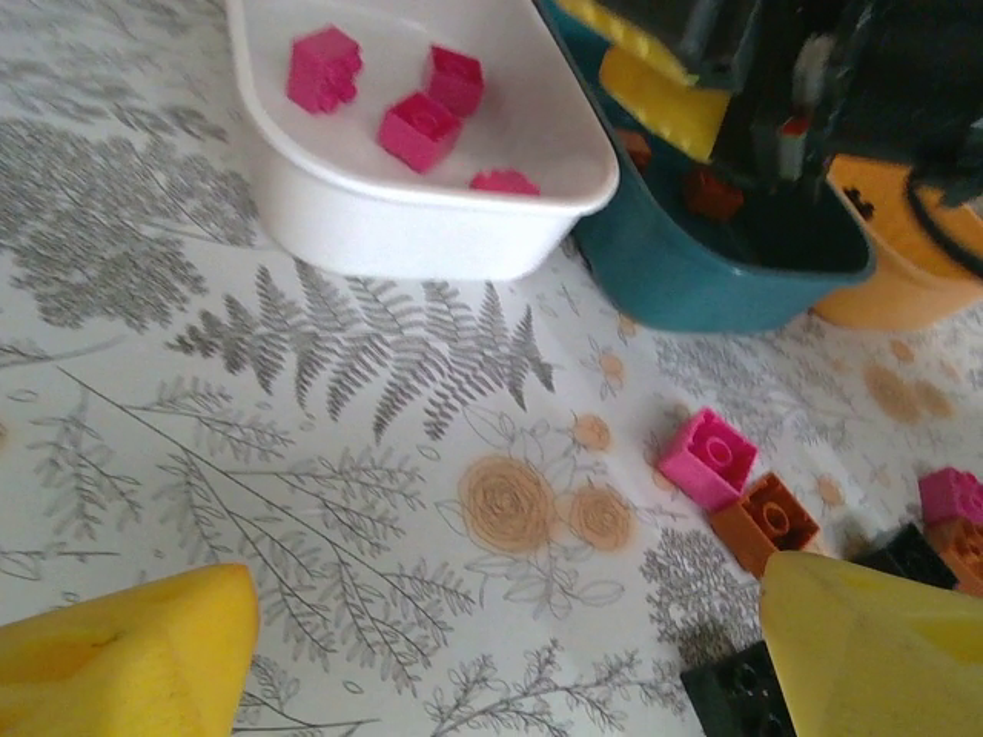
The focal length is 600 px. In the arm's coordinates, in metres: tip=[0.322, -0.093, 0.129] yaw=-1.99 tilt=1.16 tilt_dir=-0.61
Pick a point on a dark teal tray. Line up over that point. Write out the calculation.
Dark teal tray: pixel (722, 284)
Spot straight below the gripper: (359, 705)
Error right in the picture ≈ 0.133 m
Error up in the picture ≈ 0.170 m
Picture right, in the arm's axes = (cos(yaw), sin(yaw)) = (cos(-1.99), sin(-1.99)) = (-0.407, -0.913)
Picture up, in the arm's axes = (-sin(yaw), cos(yaw)) = (0.913, -0.407)
Move = error right × picture right + error up × picture up = 0.133 × (-0.407, -0.913) + 0.170 × (0.913, -0.407) = (0.101, -0.191) m
Target = tip + move = (0.322, -0.093) + (0.101, -0.191) = (0.423, -0.284) m
Distance to move = √(0.101² + (-0.191)²) = 0.216 m
Already lined up (within 0.02 m)? 0.216 ≥ 0.02, so no
